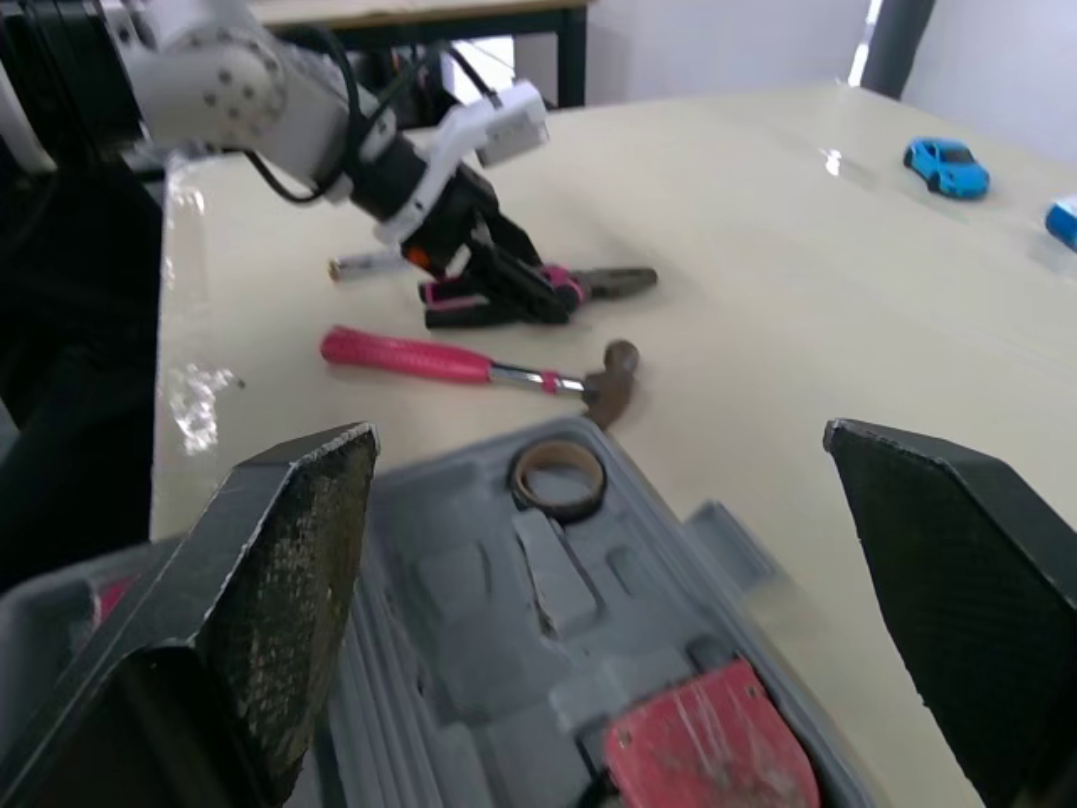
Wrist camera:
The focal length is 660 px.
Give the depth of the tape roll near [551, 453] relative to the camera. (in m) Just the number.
0.306

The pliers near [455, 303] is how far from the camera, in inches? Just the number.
15.8

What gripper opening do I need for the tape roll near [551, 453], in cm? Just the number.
4.3

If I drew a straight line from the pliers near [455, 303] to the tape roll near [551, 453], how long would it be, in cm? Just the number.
14.0

